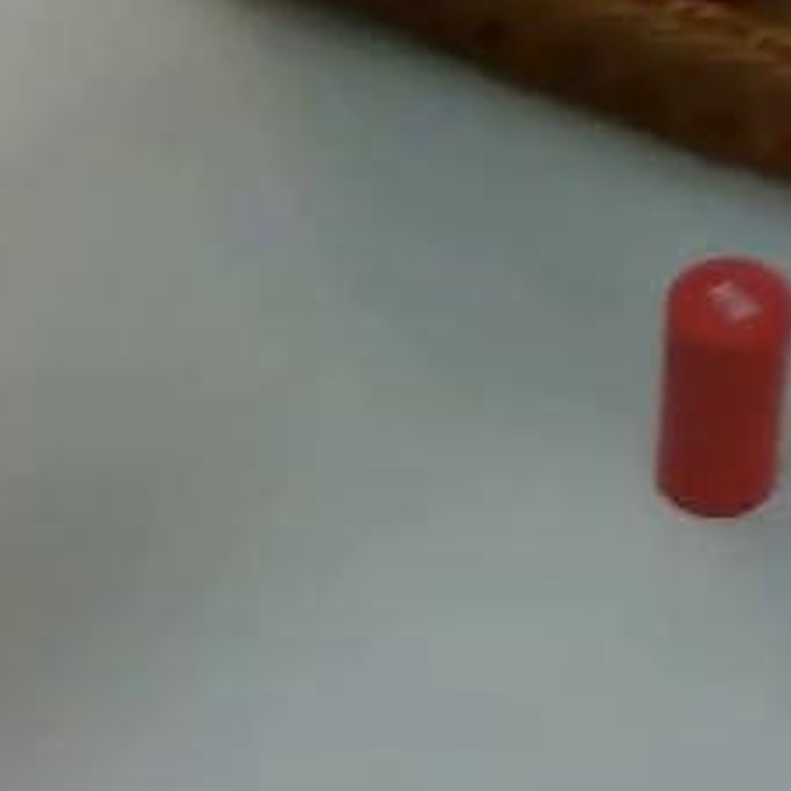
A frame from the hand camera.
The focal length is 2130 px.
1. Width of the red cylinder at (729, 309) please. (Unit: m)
0.026 m
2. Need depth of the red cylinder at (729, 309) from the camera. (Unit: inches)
18.4 in
